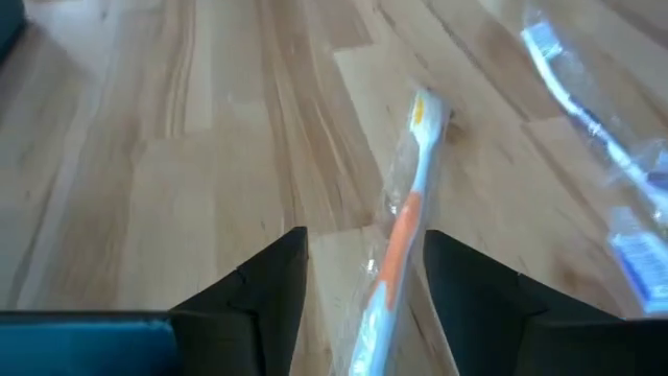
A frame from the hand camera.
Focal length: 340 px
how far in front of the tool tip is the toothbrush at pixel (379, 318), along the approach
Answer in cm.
1.7 cm
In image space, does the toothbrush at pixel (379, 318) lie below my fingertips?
yes
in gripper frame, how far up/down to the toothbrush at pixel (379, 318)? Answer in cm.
4.2 cm down
